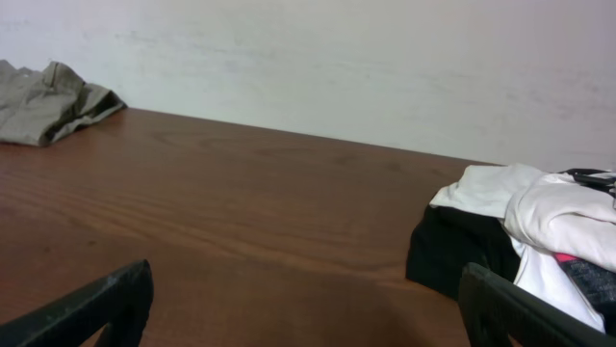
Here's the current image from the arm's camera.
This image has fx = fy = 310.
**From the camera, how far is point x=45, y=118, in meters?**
0.495 meters

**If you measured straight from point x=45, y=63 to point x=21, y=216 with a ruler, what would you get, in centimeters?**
45.6 centimeters

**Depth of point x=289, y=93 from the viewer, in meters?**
0.598 meters

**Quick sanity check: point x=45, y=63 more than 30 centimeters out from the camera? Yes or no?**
Yes

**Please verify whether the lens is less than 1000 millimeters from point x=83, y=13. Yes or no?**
Yes

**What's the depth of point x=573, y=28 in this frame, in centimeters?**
48.3 centimeters

